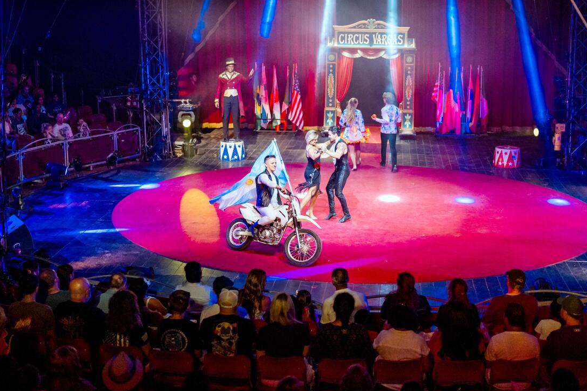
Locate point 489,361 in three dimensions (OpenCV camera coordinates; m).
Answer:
(1.43, 1.21, 5.27)

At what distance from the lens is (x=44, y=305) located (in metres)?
5.78

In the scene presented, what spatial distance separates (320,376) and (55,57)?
1595cm

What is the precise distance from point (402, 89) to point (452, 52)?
1772 millimetres

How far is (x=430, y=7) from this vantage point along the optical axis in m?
20.4

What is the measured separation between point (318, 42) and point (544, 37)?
6257 millimetres

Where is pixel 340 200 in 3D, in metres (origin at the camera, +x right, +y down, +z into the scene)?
(0.73, 0.08, 11.30)

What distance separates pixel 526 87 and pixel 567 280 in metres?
12.6

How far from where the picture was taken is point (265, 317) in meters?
5.68

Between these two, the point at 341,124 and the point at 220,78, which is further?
the point at 220,78

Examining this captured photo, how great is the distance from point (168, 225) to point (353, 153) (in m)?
5.05

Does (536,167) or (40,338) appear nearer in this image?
(40,338)

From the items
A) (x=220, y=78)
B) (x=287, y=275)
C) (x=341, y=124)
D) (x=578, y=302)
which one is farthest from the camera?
(x=220, y=78)

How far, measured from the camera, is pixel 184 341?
5.38 metres

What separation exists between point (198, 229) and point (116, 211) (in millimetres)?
1993

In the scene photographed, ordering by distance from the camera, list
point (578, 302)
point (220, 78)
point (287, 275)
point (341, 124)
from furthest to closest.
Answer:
1. point (220, 78)
2. point (341, 124)
3. point (287, 275)
4. point (578, 302)

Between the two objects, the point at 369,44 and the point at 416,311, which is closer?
the point at 416,311

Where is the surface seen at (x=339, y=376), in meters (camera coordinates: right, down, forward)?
(0.32, 1.27, 5.07)

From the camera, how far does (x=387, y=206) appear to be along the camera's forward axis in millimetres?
12432

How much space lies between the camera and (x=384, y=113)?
14.9 m

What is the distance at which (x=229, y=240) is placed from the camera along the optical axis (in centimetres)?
1008

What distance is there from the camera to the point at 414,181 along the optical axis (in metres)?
14.5

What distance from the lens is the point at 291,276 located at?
9.23 m
